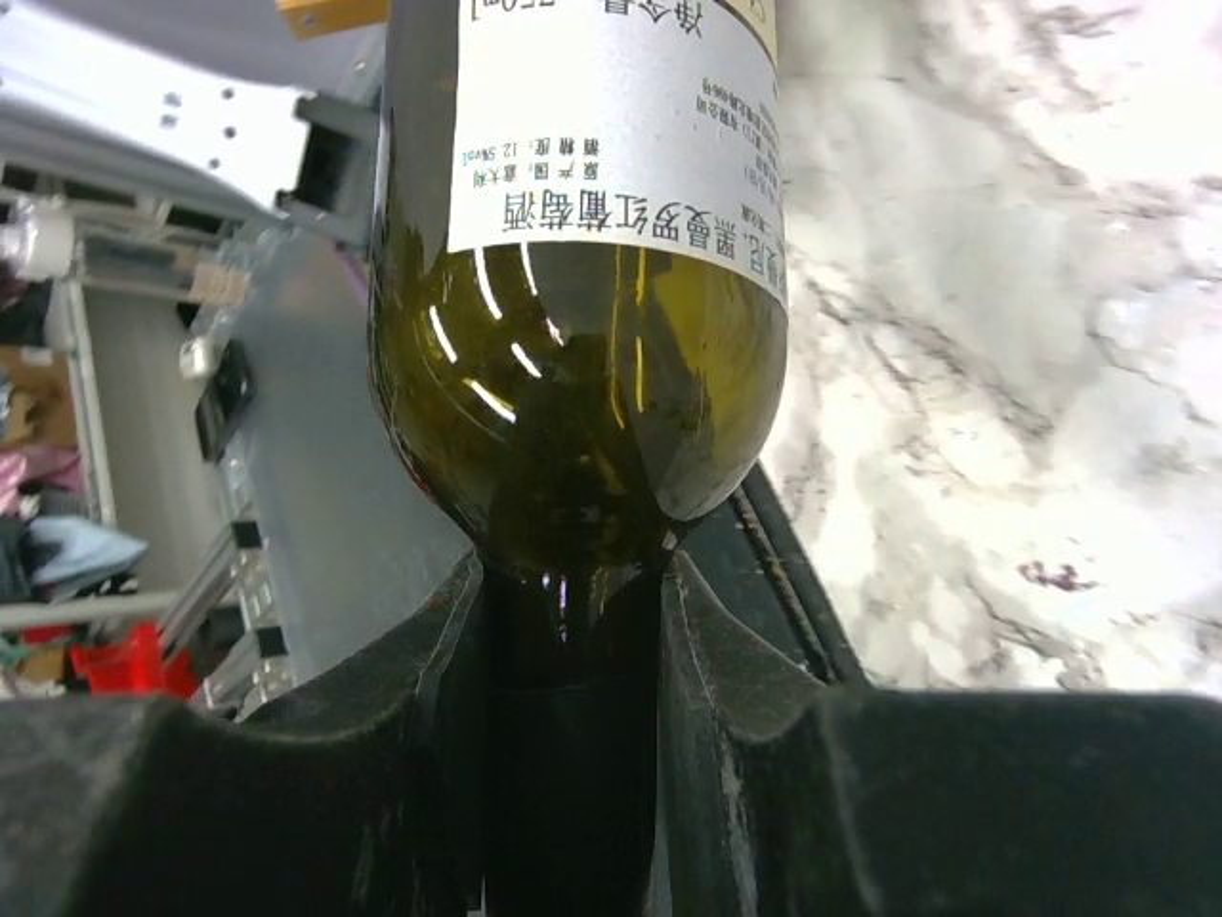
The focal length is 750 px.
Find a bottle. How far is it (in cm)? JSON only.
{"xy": [579, 323], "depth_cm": 10.2}
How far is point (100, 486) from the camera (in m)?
1.84
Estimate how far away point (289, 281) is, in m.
0.73
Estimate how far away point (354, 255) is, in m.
0.64
